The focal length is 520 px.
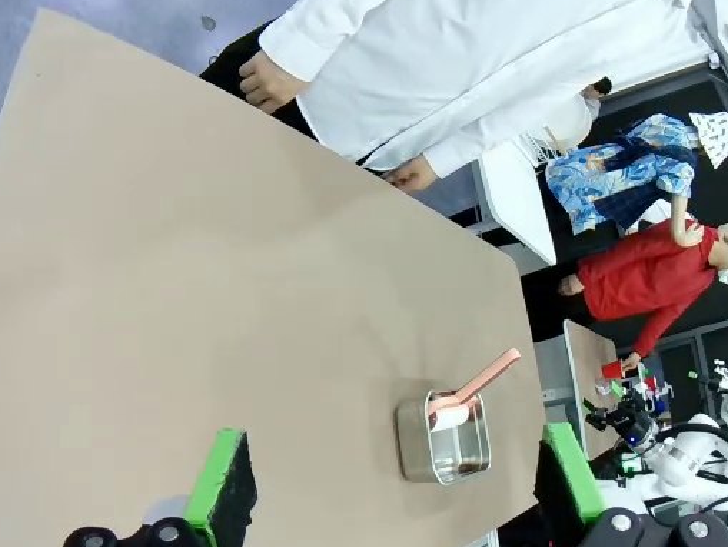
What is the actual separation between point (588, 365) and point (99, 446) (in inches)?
90.93

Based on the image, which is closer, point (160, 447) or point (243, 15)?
point (160, 447)

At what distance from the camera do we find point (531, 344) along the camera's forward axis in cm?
122.5

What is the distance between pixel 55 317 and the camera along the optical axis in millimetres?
347

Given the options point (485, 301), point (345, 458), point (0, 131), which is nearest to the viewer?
point (0, 131)

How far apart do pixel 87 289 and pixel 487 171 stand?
1.181m

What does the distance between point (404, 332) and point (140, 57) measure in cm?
50.9

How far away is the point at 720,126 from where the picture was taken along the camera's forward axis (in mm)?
1655

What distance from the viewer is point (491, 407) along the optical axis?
937 millimetres

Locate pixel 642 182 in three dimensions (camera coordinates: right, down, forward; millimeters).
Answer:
(1123, -379, 1875)

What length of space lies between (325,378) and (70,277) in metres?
0.310

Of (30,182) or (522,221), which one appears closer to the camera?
(30,182)

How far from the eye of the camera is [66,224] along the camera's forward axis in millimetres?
375

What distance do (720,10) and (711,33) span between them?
29.2 centimetres

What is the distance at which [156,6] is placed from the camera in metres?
1.609

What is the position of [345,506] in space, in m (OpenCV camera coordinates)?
(-0.023, 0.260, 0.544)

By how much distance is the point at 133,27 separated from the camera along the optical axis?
59.08 inches

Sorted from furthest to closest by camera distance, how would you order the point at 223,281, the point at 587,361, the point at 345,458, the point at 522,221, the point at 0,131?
the point at 587,361
the point at 522,221
the point at 345,458
the point at 223,281
the point at 0,131

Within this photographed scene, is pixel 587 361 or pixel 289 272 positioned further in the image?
pixel 587 361

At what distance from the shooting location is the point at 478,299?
1023 mm

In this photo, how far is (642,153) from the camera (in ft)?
6.220

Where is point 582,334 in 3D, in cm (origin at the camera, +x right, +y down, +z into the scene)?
(103.1, 28.2, 229.2)

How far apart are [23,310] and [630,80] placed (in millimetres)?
5113
